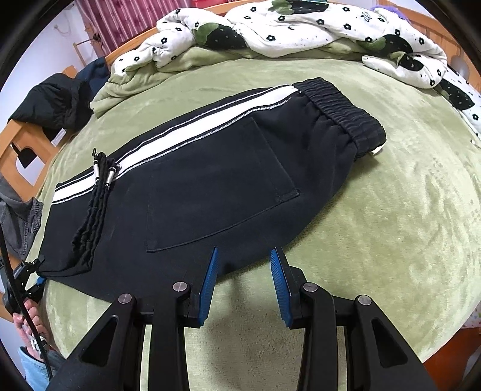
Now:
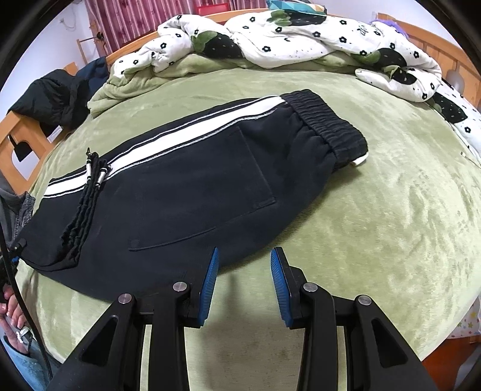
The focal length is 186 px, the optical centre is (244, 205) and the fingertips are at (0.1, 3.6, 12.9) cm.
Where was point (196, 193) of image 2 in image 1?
[213, 189]
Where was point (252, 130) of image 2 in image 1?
[267, 121]
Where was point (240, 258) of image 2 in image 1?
[264, 254]
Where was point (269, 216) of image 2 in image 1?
[294, 209]
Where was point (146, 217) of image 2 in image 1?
[161, 216]
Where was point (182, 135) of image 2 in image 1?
[193, 128]
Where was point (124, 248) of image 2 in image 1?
[140, 250]
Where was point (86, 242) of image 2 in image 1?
[99, 246]
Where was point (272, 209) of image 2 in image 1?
[297, 202]
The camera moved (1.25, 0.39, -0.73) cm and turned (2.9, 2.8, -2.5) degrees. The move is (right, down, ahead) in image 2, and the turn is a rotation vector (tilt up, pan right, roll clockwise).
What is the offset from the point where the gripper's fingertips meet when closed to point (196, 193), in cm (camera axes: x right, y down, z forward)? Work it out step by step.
In image 1: (213, 189)
Lens distortion: small
Corrected for the turn = (213, 189) rotated by (-2.9, -2.8, 2.5) degrees = (204, 197)
Parallax in x = 204 - 196 = 8 px, too small to triangulate
Estimated depth ≈ 20.8 cm
Right of the camera = (x - centre x) × depth / focal length = (196 - 244) × 20.8 / 186 = -5.4 cm
Down from the camera = (y - centre y) × depth / focal length = (193 - 205) × 20.8 / 186 = -1.3 cm
Offset = (right, down, depth) - fingertips = (-5.4, -1.3, 20.8) - (0.1, 3.6, 12.9) = (-5.5, -4.9, 7.9) cm
Between the fingers? no
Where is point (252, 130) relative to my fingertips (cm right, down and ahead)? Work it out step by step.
In image 1: (267, 121)
Lens distortion: small
Corrected for the turn = (267, 121) rotated by (-2.9, -2.8, 2.5) degrees = (261, 133)
Parallax in x = 261 - 252 = 9 px, too small to triangulate
Estimated depth ≈ 24.1 cm
Right of the camera ≈ 1.2 cm
Down from the camera ≈ -10.2 cm
Offset = (right, down, depth) - fingertips = (1.2, -10.2, 24.1) - (0.1, 3.6, 12.9) = (1.1, -13.8, 11.2) cm
Between the fingers? no
